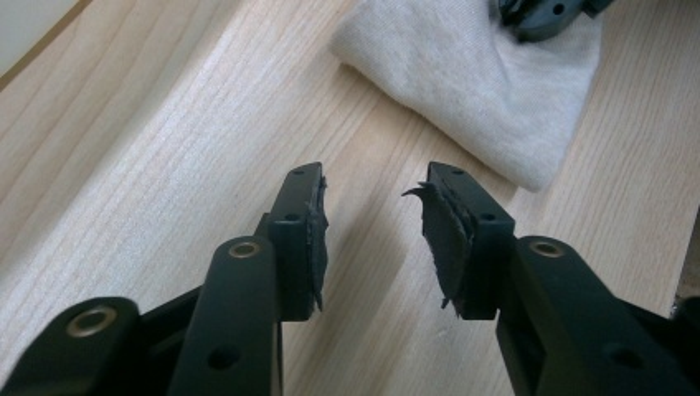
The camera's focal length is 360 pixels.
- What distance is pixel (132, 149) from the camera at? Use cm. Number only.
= 11.8
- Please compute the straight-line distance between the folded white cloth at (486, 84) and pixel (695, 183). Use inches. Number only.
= 3.7
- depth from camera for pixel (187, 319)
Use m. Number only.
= 0.069
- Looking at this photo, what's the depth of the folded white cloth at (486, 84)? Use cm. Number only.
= 13.0
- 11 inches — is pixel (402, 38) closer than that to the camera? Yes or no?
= Yes.
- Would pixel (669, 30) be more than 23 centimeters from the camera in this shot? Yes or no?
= No.
